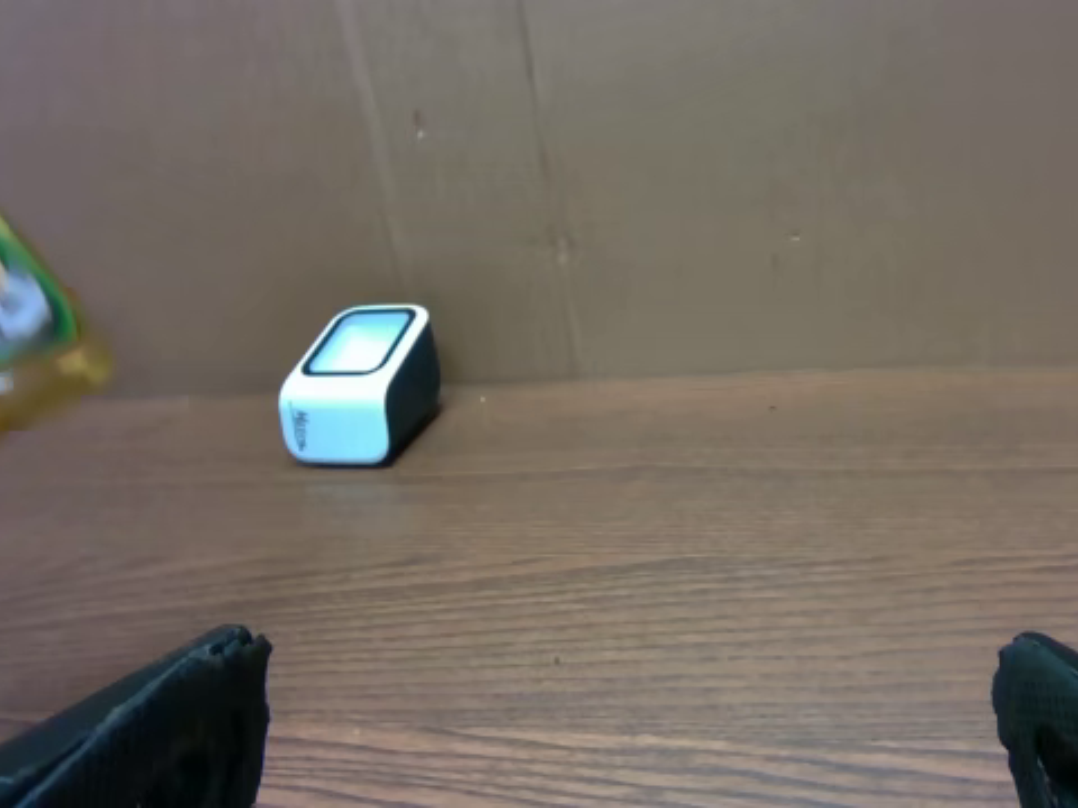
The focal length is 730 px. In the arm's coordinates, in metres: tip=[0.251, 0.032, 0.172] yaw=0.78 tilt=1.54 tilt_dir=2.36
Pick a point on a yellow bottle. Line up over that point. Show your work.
Yellow bottle: at (23, 357)
Where the gripper would land: below the image
Offset right in the image ~ -0.208 m
Offset up in the image ~ 0.147 m
Image right, in the arm's axes = (cos(yaw), sin(yaw)) = (cos(0.78), sin(0.78)) = (0.711, 0.703)
Image up, in the arm's axes = (-sin(yaw), cos(yaw)) = (-0.703, 0.711)
Move = offset right * image right + offset up * image up = -0.208 * (0.711, 0.703) + 0.147 * (-0.703, 0.711) = (-0.251, -0.042) m
New position = tip + move = (0.251, 0.032) + (-0.251, -0.042) = (0.000, -0.010) m
Length of the move = sqrt((-0.251)**2 + (-0.042)**2) = 0.254 m
Lined up to begin with (within 0.02 m)? 0.254 >= 0.02, so no
